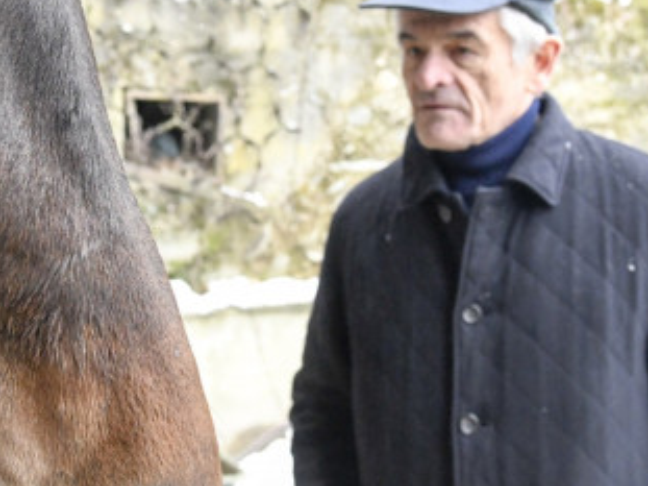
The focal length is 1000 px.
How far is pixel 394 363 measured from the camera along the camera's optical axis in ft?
5.81

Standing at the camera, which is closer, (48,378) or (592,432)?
(48,378)

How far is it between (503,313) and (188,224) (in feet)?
10.8

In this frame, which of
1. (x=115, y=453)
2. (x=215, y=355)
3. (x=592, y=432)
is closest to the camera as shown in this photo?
(x=115, y=453)

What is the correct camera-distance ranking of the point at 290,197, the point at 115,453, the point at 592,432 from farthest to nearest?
the point at 290,197 → the point at 592,432 → the point at 115,453

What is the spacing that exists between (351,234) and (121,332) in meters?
0.97

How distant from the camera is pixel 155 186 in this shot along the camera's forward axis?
478cm

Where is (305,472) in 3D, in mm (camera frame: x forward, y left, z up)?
(1899, 37, -435)

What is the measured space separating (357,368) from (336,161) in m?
3.39

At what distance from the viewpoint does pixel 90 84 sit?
1.03 m

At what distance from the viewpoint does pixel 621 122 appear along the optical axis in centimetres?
577

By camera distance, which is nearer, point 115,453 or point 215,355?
point 115,453

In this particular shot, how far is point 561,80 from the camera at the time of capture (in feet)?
18.4

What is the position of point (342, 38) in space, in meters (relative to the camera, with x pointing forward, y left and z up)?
(5.11, -0.09, 1.04)

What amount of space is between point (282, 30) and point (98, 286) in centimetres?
416

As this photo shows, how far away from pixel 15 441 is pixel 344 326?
103cm

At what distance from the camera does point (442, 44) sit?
1.81 m

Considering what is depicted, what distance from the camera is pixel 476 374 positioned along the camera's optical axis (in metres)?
1.68

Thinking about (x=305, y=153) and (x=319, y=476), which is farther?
(x=305, y=153)

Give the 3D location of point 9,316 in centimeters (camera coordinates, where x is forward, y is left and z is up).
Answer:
(97, 31, -7)

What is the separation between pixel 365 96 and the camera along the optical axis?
517 cm

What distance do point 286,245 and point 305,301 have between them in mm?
514

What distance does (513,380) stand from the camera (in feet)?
5.50
